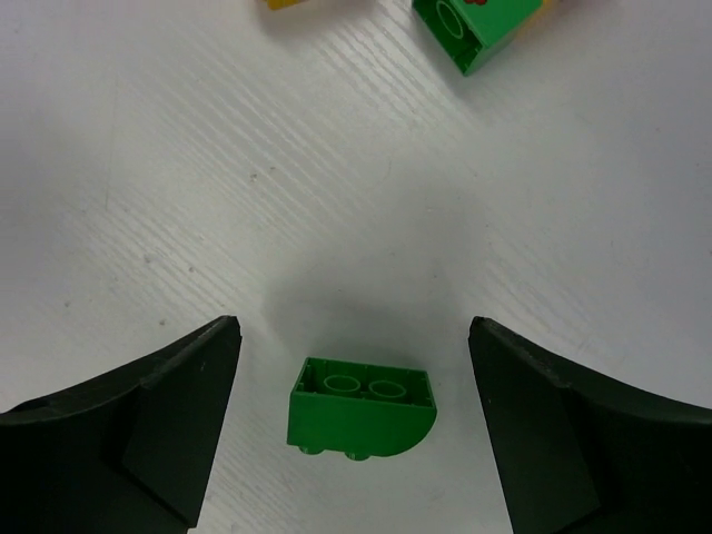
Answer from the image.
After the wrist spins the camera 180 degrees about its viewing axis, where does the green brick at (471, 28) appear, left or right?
left

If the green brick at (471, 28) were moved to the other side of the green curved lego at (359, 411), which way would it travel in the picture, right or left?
left

